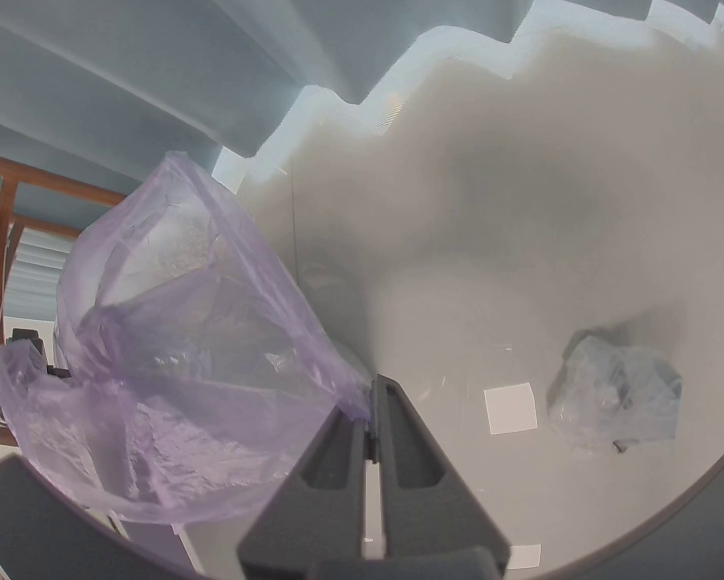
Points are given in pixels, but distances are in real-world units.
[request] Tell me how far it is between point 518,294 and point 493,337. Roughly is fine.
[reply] ~5 centimeters
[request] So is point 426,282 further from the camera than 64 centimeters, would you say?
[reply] no
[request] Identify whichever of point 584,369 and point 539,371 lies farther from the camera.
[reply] point 539,371
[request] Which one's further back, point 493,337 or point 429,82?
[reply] point 429,82
